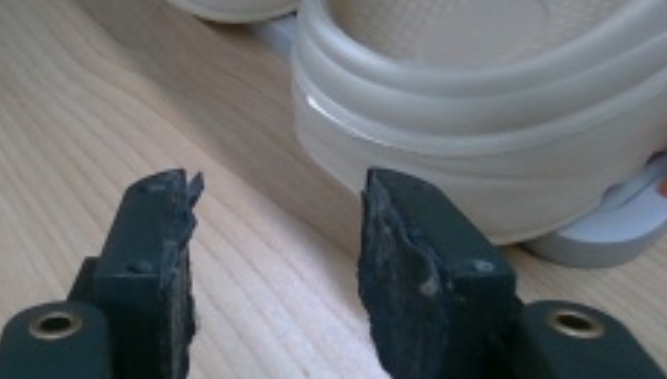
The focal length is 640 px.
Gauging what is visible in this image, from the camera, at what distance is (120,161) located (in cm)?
21.5

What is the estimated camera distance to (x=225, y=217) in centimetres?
19.8

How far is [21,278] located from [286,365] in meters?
0.091

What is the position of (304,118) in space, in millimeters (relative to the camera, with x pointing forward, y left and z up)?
(161, 8, 18)

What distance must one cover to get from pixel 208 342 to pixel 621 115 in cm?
11.5

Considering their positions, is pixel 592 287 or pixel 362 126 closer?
pixel 362 126

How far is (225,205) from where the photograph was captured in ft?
0.659

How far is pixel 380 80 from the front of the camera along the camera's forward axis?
13.8cm

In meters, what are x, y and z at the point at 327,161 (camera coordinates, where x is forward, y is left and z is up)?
(0.163, 0.002, 0.007)

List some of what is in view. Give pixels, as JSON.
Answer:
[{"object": "clogs", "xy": [543, 45]}]

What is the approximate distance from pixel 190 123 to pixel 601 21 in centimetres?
13.5

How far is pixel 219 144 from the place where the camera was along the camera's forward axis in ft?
0.708

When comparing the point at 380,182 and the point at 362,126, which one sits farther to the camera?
the point at 362,126

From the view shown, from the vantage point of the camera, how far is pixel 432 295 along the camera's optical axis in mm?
81

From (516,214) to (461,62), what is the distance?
41 millimetres

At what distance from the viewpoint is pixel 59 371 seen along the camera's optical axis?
59mm

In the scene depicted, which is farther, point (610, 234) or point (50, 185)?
point (50, 185)

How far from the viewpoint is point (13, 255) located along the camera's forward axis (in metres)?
0.195
